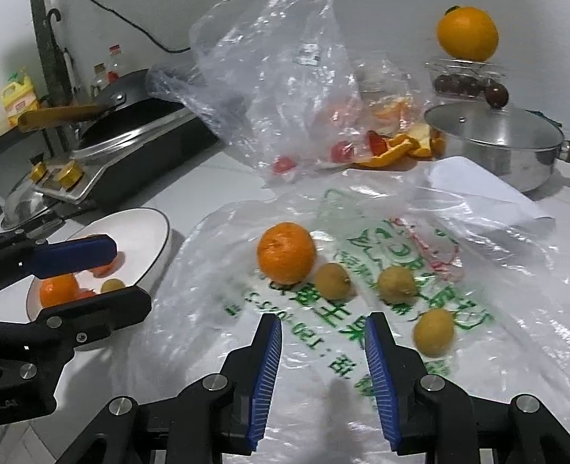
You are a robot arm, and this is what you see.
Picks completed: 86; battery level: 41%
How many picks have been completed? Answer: 86 picks
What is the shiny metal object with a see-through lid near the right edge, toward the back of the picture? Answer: a cooking pot
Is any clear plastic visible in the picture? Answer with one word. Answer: Yes
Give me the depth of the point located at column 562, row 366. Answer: 12cm
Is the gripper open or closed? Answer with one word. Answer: Open
